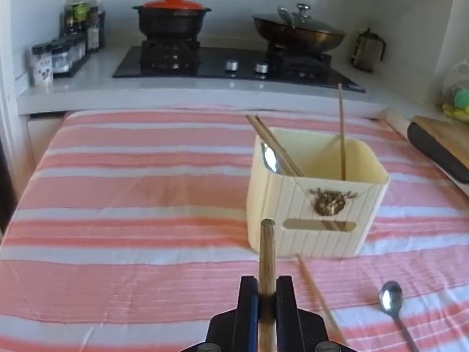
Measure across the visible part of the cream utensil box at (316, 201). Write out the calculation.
Physical size ~ 18.0 cm
Edge pixels: (309, 257), (325, 133)
Size in the image = sqrt((325 - 309)**2 + (257 - 133)**2) = 125 px
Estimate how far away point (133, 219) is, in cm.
43.4
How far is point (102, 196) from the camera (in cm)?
45.9
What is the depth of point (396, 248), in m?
0.47
